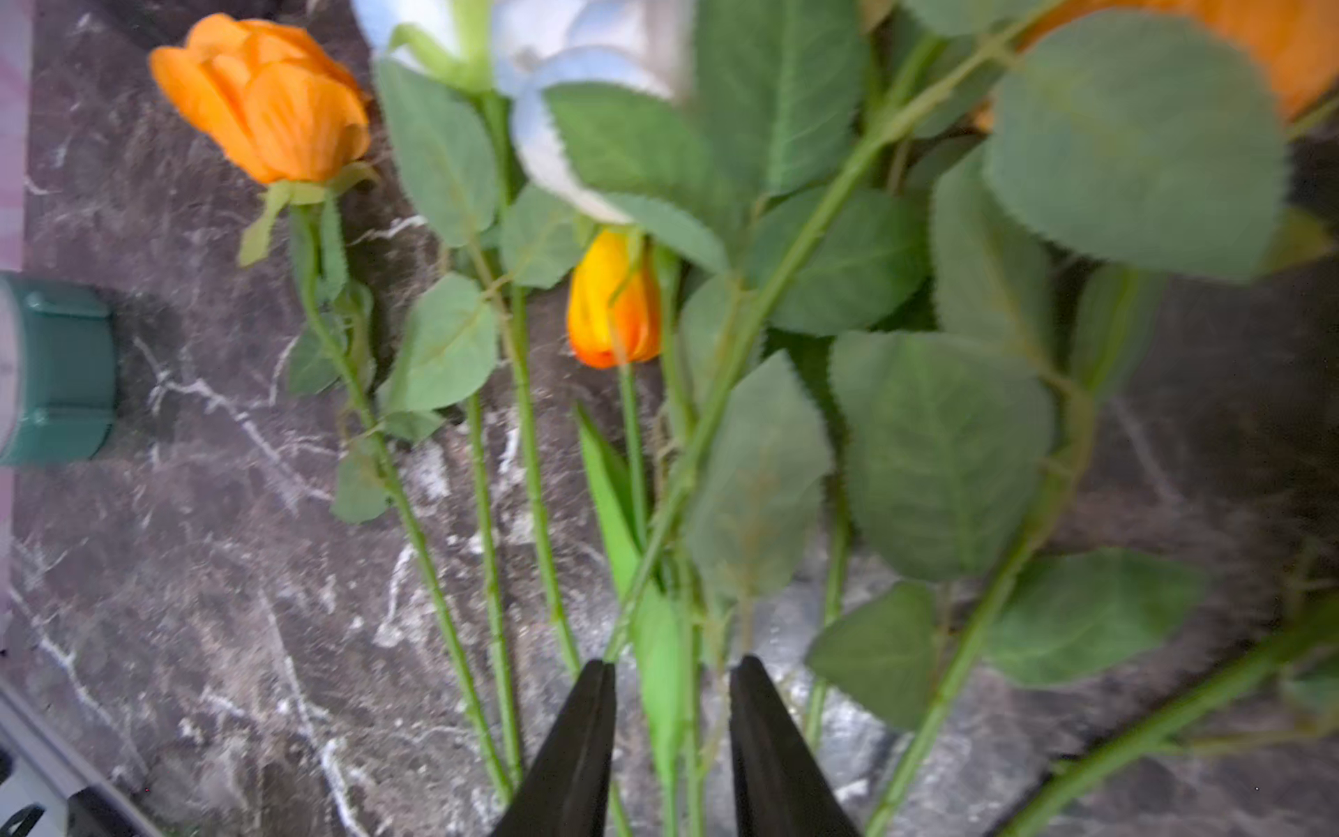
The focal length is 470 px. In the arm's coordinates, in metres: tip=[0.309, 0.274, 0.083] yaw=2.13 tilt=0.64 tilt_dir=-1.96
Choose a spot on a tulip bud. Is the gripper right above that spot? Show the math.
Tulip bud: pixel (615, 303)
Spot straight below the gripper: (723, 618)
Offset right in the picture: about -0.033 m
Offset up in the picture: about 0.085 m
Picture right, in the arm's axes = (cos(yaw), sin(yaw)) = (cos(2.13), sin(2.13)) = (-0.531, 0.848)
Picture up, in the arm's axes = (-sin(yaw), cos(yaw)) = (-0.848, -0.531)
Move = offset right * picture right + offset up * picture up = -0.033 * (-0.531, 0.848) + 0.085 * (-0.848, -0.531) = (-0.055, -0.073) m
New position = tip + move = (0.309, 0.274) + (-0.055, -0.073) = (0.254, 0.201) m
Length of the move = sqrt((-0.055)^2 + (-0.073)^2) = 0.091 m
Lined up (within 0.02 m)? 0.091 >= 0.02, so no
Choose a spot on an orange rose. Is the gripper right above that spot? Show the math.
Orange rose: pixel (268, 102)
Spot straight below the gripper: (723, 618)
Offset right in the picture: about -0.188 m
Offset up in the picture: about 0.175 m
Picture right, in the arm's axes = (cos(yaw), sin(yaw)) = (cos(2.13), sin(2.13)) = (-0.531, 0.848)
Picture up, in the arm's axes = (-sin(yaw), cos(yaw)) = (-0.848, -0.531)
Move = offset right * picture right + offset up * picture up = -0.188 * (-0.531, 0.848) + 0.175 * (-0.848, -0.531) = (-0.049, -0.252) m
New position = tip + move = (0.309, 0.274) + (-0.049, -0.252) = (0.260, 0.022) m
Length of the move = sqrt((-0.049)^2 + (-0.252)^2) = 0.257 m
Lined up (within 0.02 m)? 0.257 >= 0.02, so no
